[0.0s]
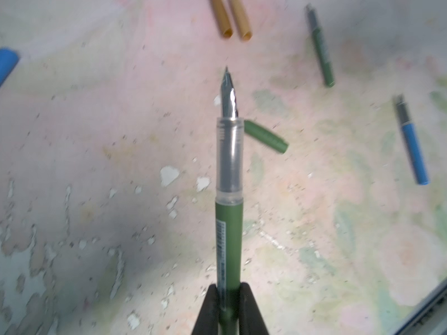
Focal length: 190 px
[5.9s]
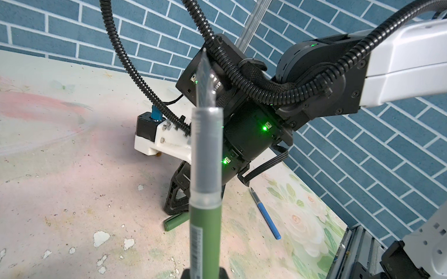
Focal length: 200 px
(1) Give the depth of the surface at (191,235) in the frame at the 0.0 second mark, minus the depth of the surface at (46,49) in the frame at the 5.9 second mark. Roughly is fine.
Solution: -26 centimetres.
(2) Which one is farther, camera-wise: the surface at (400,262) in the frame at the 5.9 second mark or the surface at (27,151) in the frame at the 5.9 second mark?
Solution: The surface at (400,262) in the frame at the 5.9 second mark.
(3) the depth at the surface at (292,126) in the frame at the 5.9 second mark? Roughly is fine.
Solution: About 19 centimetres.
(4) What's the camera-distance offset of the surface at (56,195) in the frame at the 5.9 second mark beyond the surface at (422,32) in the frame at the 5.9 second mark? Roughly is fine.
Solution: About 7 centimetres.
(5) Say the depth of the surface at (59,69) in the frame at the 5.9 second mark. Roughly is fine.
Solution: About 44 centimetres.
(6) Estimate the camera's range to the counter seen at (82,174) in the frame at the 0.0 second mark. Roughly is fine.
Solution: About 18 centimetres.
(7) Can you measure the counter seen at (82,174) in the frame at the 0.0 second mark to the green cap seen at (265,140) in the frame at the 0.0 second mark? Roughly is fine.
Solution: About 19 centimetres.
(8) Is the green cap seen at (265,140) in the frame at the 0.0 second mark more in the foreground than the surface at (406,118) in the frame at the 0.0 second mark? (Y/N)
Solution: Y.
